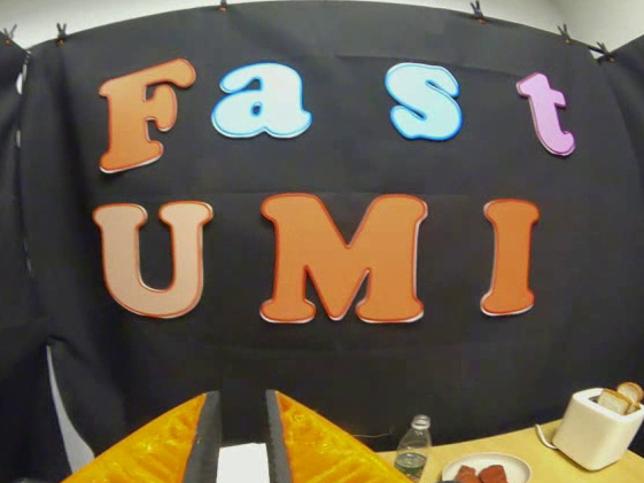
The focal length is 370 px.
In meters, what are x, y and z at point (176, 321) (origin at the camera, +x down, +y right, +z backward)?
(0.212, -0.328, -0.773)

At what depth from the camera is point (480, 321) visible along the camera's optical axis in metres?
0.709

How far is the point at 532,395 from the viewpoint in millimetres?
697

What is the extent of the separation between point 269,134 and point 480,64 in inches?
24.40

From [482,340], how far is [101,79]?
121.4cm

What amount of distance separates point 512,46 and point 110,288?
1386mm

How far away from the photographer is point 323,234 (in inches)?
28.91

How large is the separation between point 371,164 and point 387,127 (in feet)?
0.356

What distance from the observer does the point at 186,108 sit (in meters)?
0.807

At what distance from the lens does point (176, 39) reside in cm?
82.0

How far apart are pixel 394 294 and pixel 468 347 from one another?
216mm

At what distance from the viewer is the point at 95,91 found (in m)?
0.796

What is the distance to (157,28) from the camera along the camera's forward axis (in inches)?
32.35

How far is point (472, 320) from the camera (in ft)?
2.318

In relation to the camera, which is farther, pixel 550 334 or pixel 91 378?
pixel 91 378

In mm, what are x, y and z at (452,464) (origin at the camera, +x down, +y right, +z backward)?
(538, 319, -629)

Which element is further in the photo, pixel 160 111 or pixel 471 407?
pixel 160 111

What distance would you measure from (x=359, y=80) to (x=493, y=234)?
490 millimetres

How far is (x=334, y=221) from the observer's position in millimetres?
744

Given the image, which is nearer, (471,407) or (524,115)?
(471,407)

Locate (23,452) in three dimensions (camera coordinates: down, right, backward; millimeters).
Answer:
(665, -753, -575)
